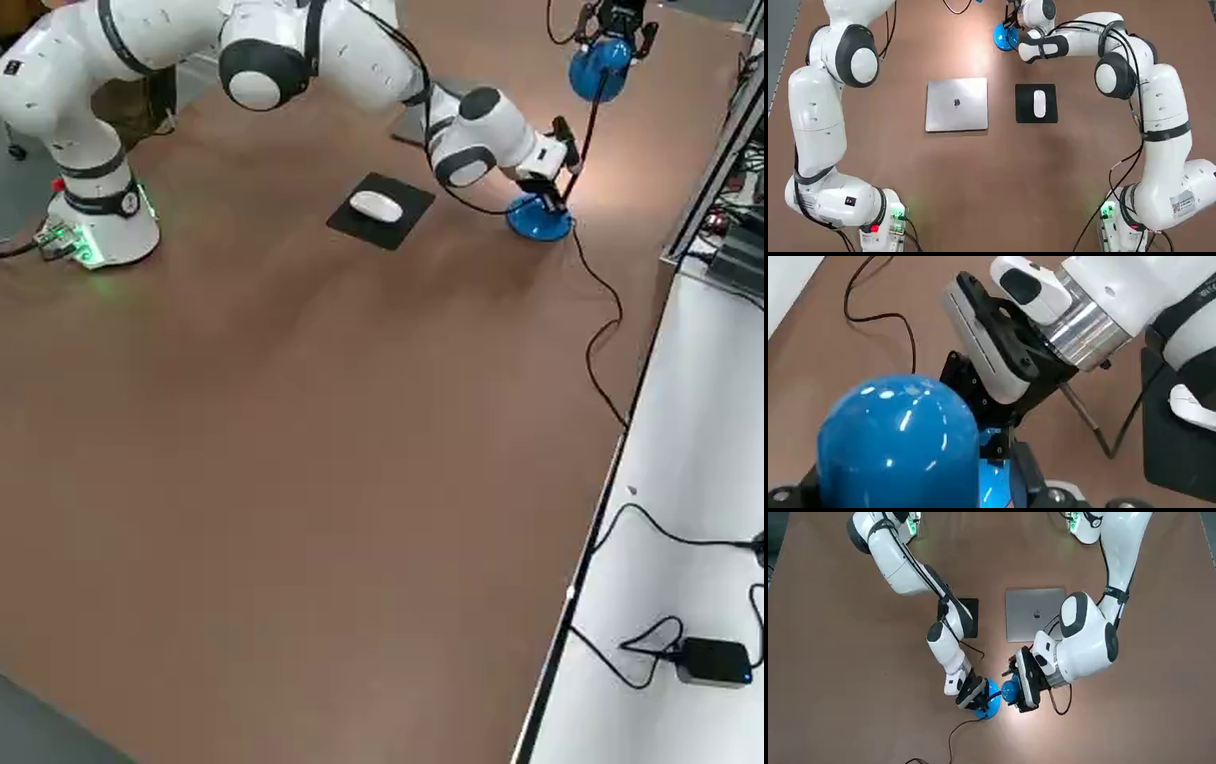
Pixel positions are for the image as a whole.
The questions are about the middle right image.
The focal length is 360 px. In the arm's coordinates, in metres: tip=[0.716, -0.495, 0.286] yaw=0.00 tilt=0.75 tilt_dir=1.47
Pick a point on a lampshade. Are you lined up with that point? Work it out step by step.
Lampshade: at (896, 454)
Going straight down, the gripper lands at: (933, 453)
Gap right in the image ≈ -0.012 m
Gap up in the image ≈ -0.016 m
Image right, in the arm's axes = (cos(yaw), sin(yaw)) = (cos(0.00), sin(0.00)) = (1.000, 0.000)
Image up, in the arm's axes = (-sin(yaw), cos(yaw)) = (0.000, 1.000)
Move = gap right · image right + gap up · image up = -0.012 · (1.000, 0.000) + (-0.016) · (0.000, 1.000) = (-0.012, -0.016) m
New position = tip + move = (0.716, -0.495) + (-0.012, -0.016) = (0.704, -0.511) m
Length of the move = √((-0.012)² + (-0.016)²) = 0.02000 m
Lined up (within 0.02 m)? 0.02000 ≥ 0.02, so no
